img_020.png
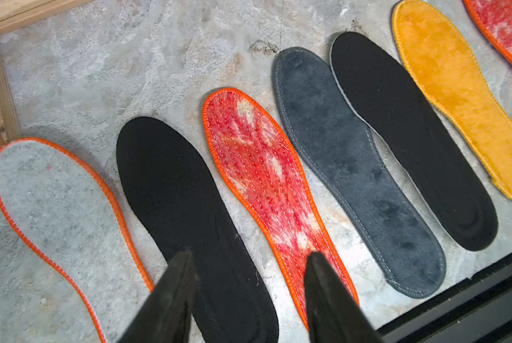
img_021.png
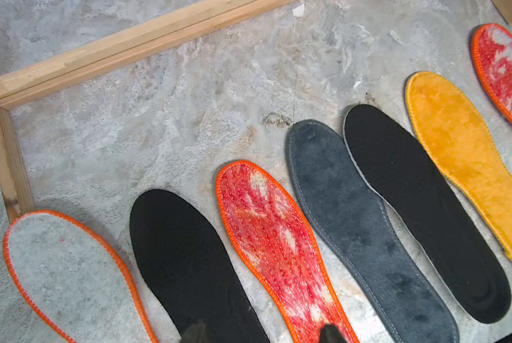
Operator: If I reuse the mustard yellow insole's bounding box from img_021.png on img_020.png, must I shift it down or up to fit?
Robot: Up
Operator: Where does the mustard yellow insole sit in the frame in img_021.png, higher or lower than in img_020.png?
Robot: Lower
